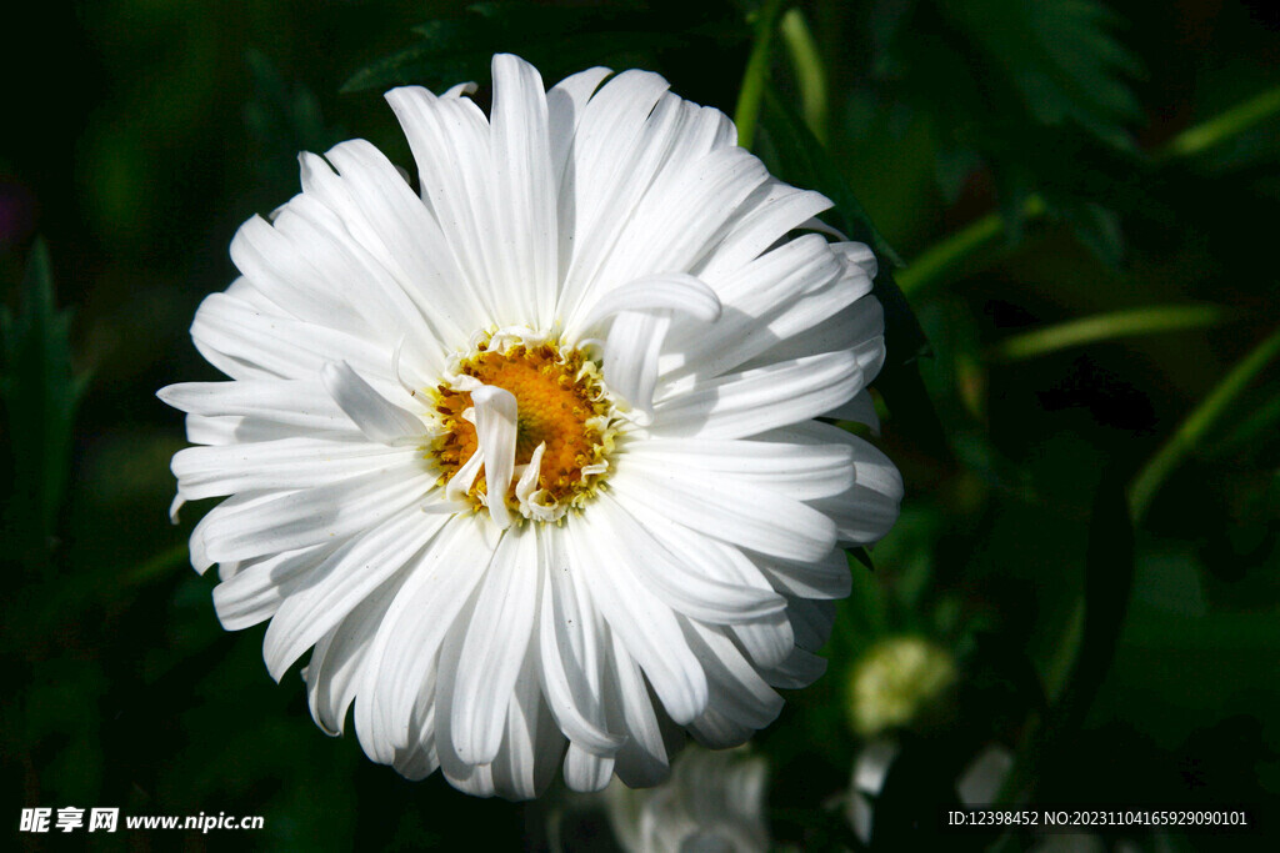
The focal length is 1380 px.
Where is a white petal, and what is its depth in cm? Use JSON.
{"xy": [524, 190], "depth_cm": 15.2}
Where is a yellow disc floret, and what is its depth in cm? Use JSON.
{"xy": [539, 421], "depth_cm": 16.2}
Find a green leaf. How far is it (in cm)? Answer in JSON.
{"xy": [859, 225], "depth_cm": 16.1}
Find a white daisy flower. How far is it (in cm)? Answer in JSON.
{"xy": [539, 433], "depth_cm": 16.3}
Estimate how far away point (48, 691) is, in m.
0.194
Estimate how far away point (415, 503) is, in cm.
16.2
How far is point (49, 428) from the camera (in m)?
0.198
